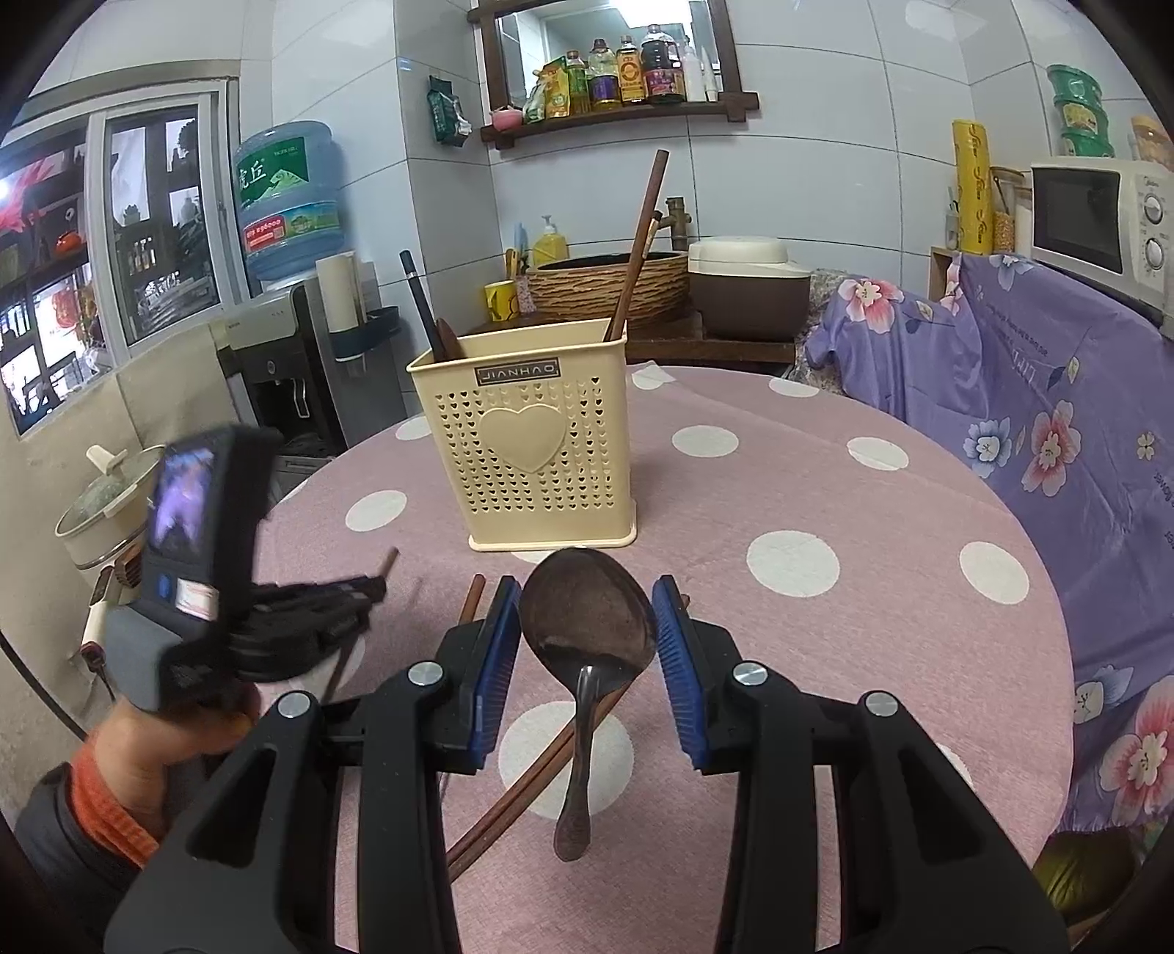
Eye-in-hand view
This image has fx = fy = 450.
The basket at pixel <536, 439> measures 13.0cm across.
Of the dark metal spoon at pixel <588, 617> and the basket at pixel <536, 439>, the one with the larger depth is the basket.
